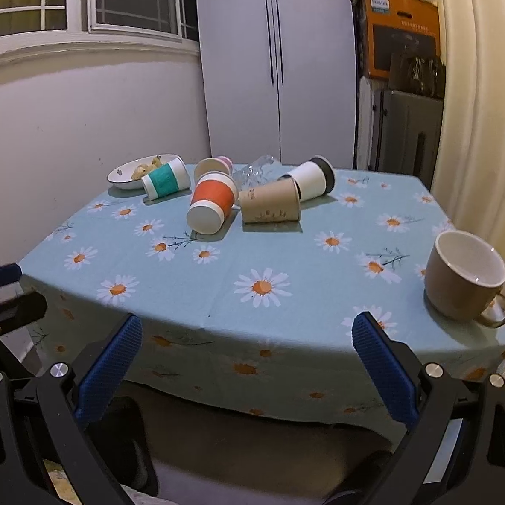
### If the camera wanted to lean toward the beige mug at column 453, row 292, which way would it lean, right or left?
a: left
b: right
b: right

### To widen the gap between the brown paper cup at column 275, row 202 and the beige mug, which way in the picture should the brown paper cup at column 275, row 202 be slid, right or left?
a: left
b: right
a: left

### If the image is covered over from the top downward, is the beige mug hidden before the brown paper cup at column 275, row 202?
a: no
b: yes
a: no

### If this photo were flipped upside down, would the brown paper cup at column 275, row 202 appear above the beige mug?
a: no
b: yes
a: no

